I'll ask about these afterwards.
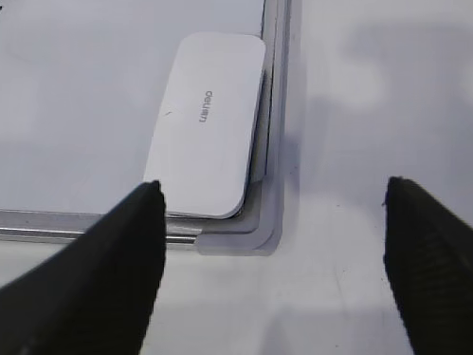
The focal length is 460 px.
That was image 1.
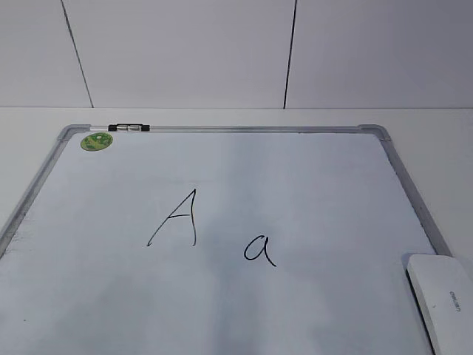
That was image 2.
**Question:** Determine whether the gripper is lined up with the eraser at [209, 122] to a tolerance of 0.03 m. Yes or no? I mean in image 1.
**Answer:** no

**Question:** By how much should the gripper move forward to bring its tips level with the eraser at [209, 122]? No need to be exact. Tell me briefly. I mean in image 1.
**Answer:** The eraser at [209, 122]: 0.16 m.

